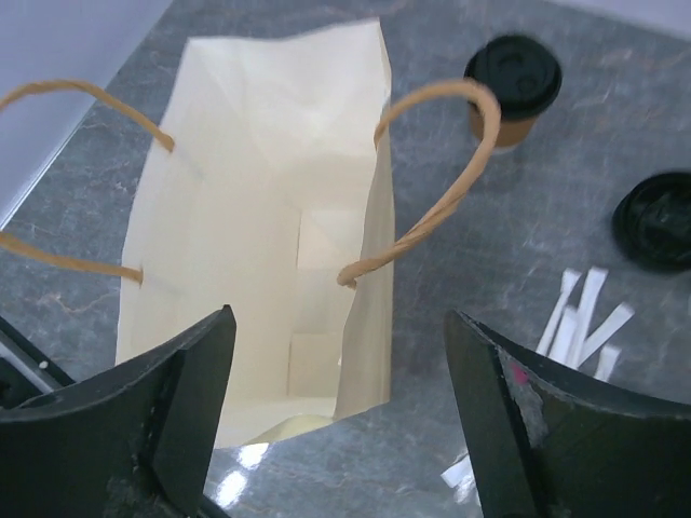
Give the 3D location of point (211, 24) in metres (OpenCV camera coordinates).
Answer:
(-0.197, -0.350, 0.621)

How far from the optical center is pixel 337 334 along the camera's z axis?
0.455m

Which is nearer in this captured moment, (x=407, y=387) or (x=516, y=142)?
(x=407, y=387)

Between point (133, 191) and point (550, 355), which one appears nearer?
point (550, 355)

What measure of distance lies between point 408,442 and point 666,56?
0.510 metres

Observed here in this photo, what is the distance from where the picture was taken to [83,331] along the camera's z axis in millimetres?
519

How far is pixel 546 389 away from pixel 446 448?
367 millimetres

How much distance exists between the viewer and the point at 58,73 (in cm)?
62.1

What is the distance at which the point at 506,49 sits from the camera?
1.295 ft

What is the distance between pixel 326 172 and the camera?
376 millimetres

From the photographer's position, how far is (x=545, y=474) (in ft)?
0.248

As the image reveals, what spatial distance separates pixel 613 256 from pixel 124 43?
28.83 inches

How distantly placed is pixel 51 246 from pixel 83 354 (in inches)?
6.46

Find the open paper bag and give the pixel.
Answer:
(259, 217)

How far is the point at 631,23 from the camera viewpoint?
19.32 inches

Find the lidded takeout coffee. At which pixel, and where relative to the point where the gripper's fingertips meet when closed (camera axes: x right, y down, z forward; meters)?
(512,87), offset (0.156, -0.178, 0.234)

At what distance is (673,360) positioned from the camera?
0.389 meters

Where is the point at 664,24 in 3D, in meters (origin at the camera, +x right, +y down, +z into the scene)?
(0.368, -0.270, 0.480)

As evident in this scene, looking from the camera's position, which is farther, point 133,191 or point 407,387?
point 133,191
